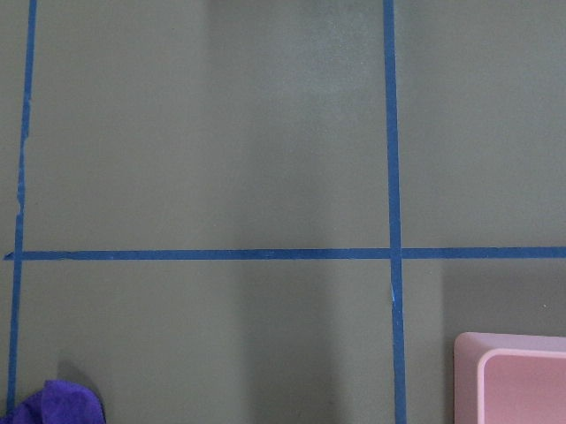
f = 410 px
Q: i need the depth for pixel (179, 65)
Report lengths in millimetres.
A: 439 mm
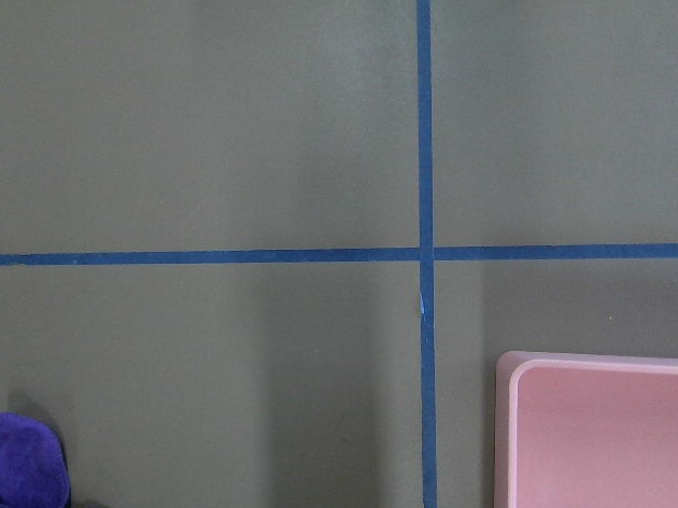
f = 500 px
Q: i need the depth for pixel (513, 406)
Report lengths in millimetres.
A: 264 mm
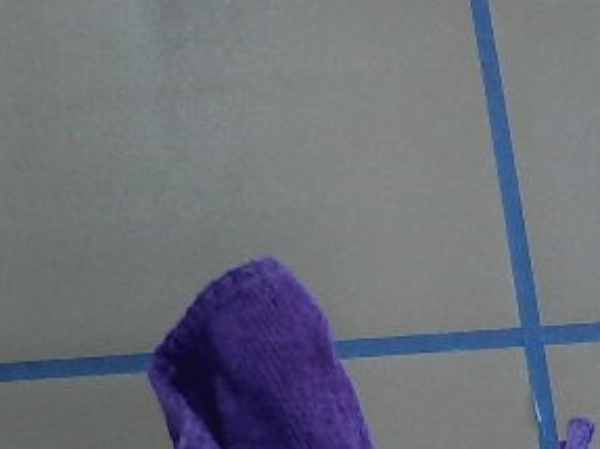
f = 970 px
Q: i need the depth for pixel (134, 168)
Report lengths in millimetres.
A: 535 mm
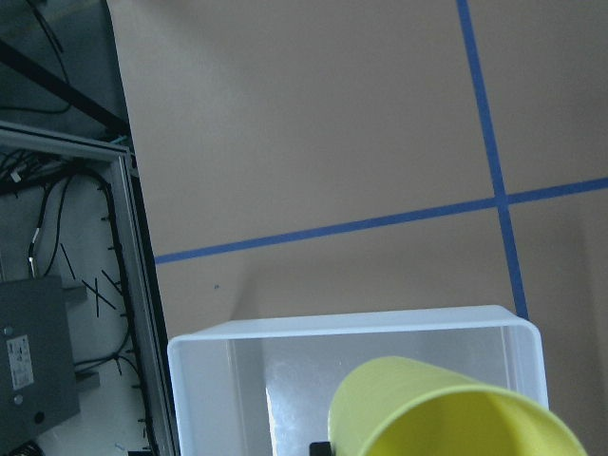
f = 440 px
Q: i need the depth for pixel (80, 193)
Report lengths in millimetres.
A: 1444 mm
